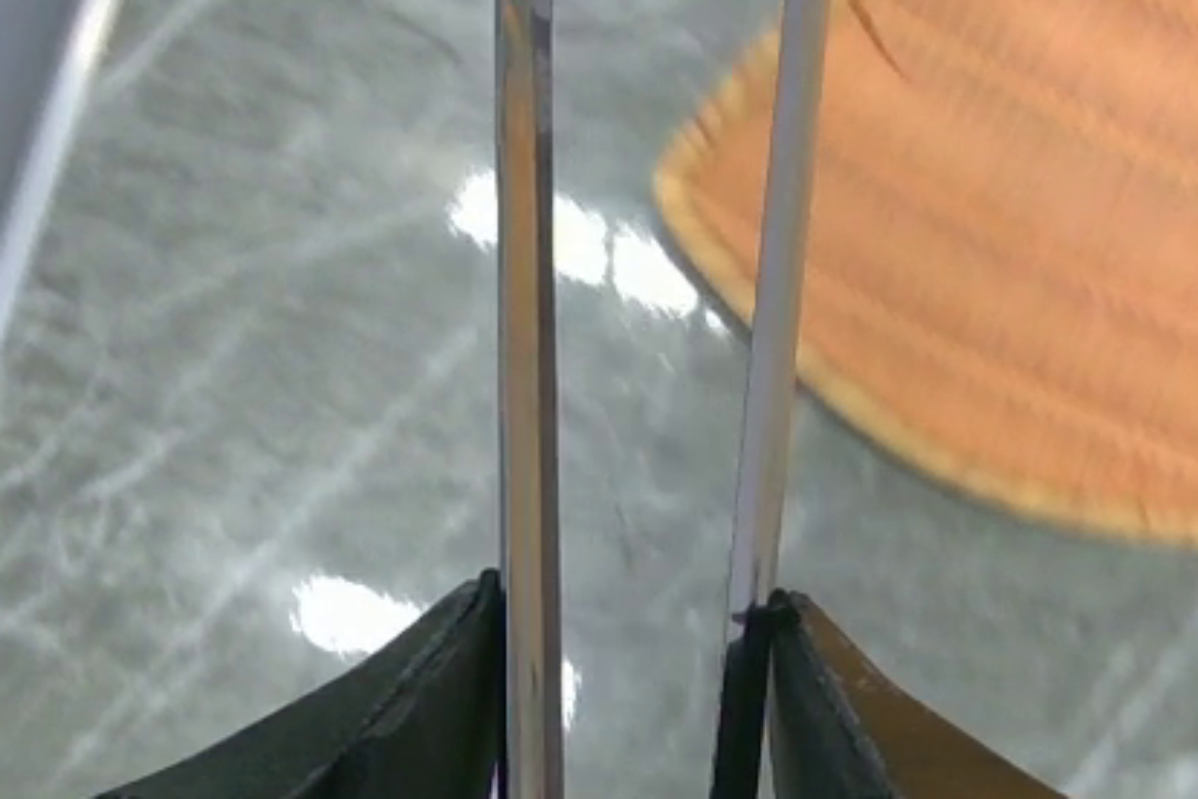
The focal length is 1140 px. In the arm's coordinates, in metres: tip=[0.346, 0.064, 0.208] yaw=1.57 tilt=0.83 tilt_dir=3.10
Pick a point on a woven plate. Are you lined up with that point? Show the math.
Woven plate: at (1138, 201)
Where the gripper would land, going straight down: (635, 503)
Gap right in the picture ≈ 0.145 m
Gap up in the picture ≈ 0.091 m
Picture right, in the arm's axes = (cos(yaw), sin(yaw)) = (cos(1.57), sin(1.57)) = (0.001, 1.000)
Picture up, in the arm's axes = (-sin(yaw), cos(yaw)) = (-1.000, 0.001)
Move = gap right × picture right + gap up × picture up = 0.145 × (0.001, 1.000) + 0.091 × (-1.000, 0.001) = (-0.091, 0.145) m
Target = tip + move = (0.346, 0.064) + (-0.091, 0.145) = (0.255, 0.209) m
Length of the move = √((-0.091)² + 0.145²) = 0.171 m
Lined up (within 0.02 m)? 0.171 ≥ 0.02, so no
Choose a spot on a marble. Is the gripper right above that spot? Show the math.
Marble: at (227, 482)
Where the gripper would land, going straight down: (635, 503)
Gap right in the picture ≈ -0.124 m
Gap up in the picture ≈ 0.005 m
Picture right, in the arm's axes = (cos(yaw), sin(yaw)) = (cos(1.57), sin(1.57)) = (0.001, 1.000)
Picture up, in the arm's axes = (-sin(yaw), cos(yaw)) = (-1.000, 0.001)
Move = gap right × picture right + gap up × picture up = -0.124 × (0.001, 1.000) + 0.005 × (-1.000, 0.001) = (-0.005, -0.124) m
Target = tip + move = (0.346, 0.064) + (-0.005, -0.124) = (0.341, -0.060) m
Length of the move = √((-0.005)² + (-0.124)²) = 0.124 m
Lined up (within 0.02 m)? 0.124 ≥ 0.02, so no
